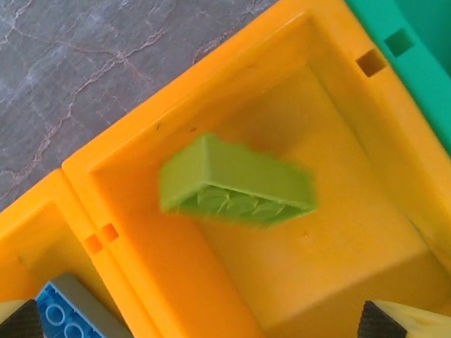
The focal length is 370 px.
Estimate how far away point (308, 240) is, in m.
0.20
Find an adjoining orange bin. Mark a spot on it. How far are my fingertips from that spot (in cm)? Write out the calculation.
Where the fingertips would meet: pixel (199, 317), depth ≈ 9.3 cm
Adjoining orange bin: pixel (254, 308), depth ≈ 21.2 cm
Ahead = object depth - fingertip depth = 21.2 - 9.3 = 11.9 cm
Right of the fingertips ≈ 3.2 cm
Down from the fingertips ≈ 4.0 cm
Total distance = sqrt(ahead^2 + right^2 + down^2) = sqrt(11.9^2 + 3.2^2 + 4.0^2) = 13.0 cm
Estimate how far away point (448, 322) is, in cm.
7.6
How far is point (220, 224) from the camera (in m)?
0.21
